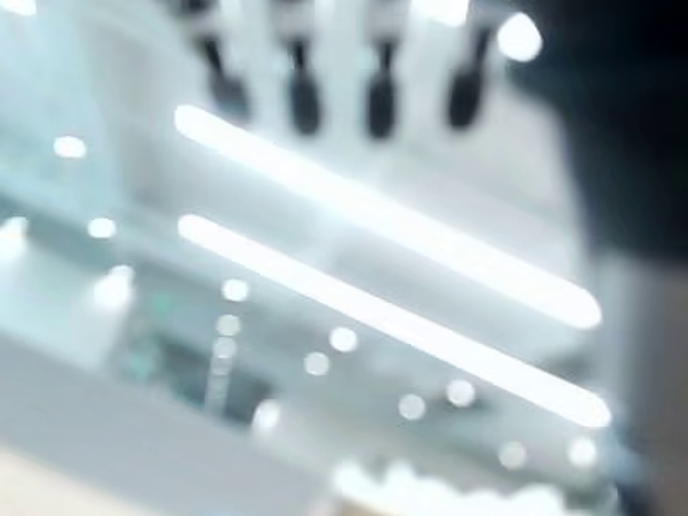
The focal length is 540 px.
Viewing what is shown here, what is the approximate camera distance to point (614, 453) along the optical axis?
0.19m

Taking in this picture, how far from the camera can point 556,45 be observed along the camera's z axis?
4.43 inches

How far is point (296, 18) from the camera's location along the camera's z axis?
0.497 ft

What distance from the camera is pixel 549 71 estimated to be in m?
0.12

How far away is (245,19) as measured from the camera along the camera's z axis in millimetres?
258

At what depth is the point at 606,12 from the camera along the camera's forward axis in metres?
0.11

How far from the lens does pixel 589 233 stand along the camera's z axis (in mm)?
144

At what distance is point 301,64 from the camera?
18.4 centimetres
